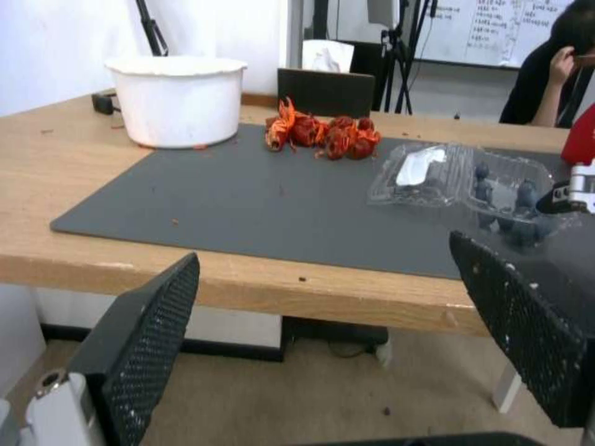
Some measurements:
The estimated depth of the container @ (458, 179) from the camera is 36.7 cm.
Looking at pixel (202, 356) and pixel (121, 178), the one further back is pixel (202, 356).
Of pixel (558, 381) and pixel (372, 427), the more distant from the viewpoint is pixel (372, 427).
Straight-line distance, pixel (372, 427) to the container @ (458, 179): 86.9 cm.
